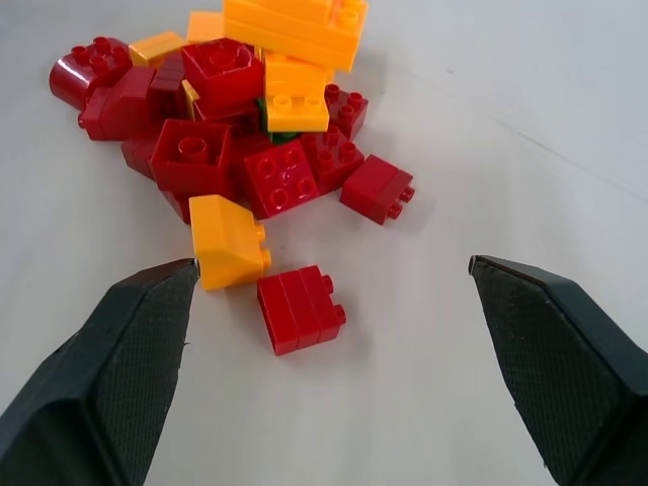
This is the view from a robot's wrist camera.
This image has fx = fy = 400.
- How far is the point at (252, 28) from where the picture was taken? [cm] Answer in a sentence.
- The distance from the camera to the point at (252, 28) comes out to 17.2 centimeters.
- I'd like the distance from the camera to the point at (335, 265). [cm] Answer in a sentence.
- The range from the camera to the point at (335, 265) is 19.4 centimeters.
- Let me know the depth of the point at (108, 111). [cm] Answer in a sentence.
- Measured from the camera, the point at (108, 111) is 21.0 centimeters away.
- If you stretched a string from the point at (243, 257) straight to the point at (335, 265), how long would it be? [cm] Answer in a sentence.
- The segment joining the point at (243, 257) and the point at (335, 265) has a length of 4.8 centimeters.
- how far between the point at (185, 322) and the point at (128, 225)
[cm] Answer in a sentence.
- The vector from the point at (185, 322) to the point at (128, 225) has a length of 12.5 centimeters.
